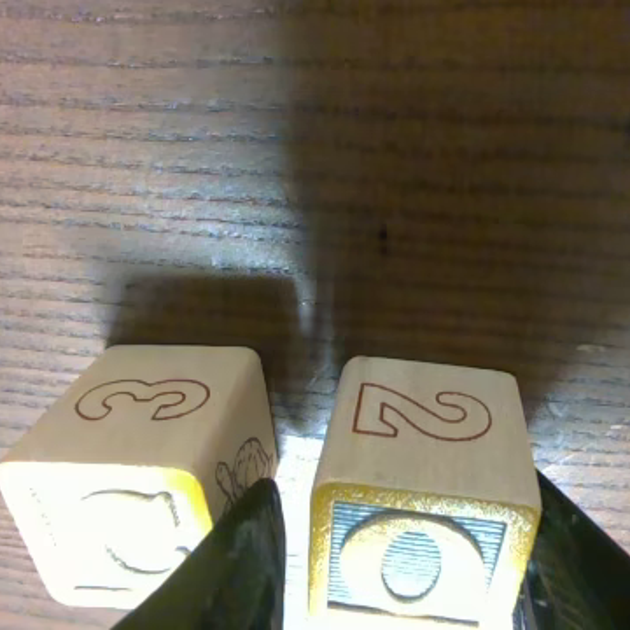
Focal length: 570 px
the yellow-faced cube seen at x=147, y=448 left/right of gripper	left
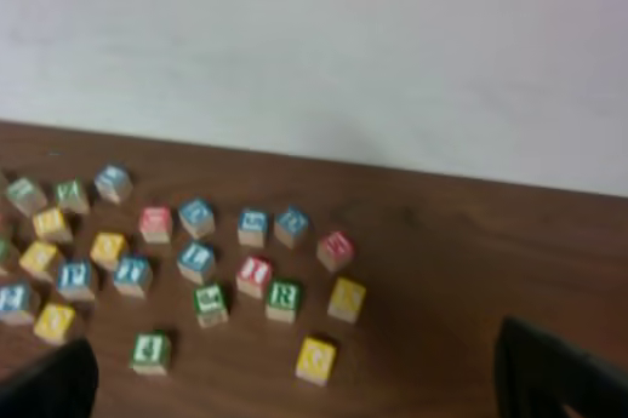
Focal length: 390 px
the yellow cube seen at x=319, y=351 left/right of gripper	right
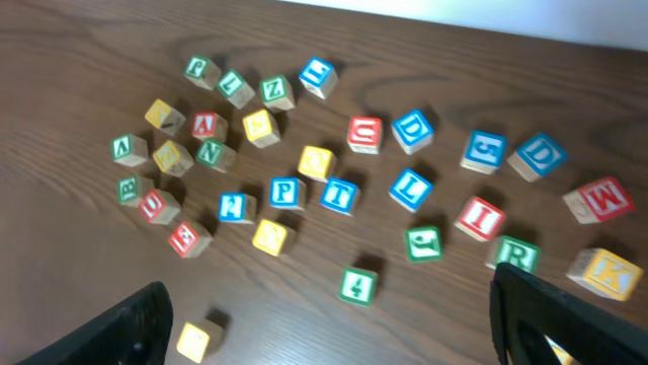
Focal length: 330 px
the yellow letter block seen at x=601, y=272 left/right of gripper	right
